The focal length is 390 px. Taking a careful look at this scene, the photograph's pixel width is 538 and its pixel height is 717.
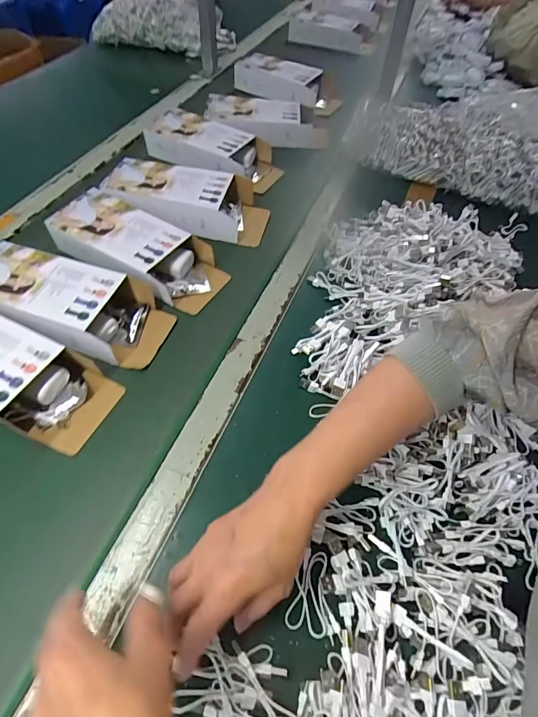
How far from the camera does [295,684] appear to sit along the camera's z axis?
1.001 ft

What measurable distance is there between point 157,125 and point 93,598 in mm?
740

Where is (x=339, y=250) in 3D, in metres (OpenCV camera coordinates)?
(0.106, -0.162, 0.586)

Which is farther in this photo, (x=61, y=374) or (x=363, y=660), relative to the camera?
(x=61, y=374)

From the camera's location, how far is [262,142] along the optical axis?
0.734m

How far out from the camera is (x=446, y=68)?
3.239 ft

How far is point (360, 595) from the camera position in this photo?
340 mm

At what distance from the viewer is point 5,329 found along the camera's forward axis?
44.2 cm

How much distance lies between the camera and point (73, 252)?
569 millimetres

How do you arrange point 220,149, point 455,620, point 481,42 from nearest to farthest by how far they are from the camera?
point 455,620, point 220,149, point 481,42

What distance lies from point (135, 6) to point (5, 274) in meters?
0.974

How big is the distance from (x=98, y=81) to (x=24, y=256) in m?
0.871

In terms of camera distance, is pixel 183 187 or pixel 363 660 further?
pixel 183 187

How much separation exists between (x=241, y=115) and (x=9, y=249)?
490 millimetres

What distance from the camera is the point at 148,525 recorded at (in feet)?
1.236

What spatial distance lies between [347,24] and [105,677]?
149.7 cm

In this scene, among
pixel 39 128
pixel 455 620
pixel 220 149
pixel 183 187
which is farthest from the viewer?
pixel 39 128

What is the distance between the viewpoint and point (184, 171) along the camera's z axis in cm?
63.5

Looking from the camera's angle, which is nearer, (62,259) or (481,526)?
(481,526)

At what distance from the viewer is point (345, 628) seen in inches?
12.93

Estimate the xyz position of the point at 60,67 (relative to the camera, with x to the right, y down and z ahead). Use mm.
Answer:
(-587, -817, 1101)

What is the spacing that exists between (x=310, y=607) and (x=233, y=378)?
248mm

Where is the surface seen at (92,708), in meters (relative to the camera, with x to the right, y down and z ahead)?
(-0.086, 0.170, 0.191)
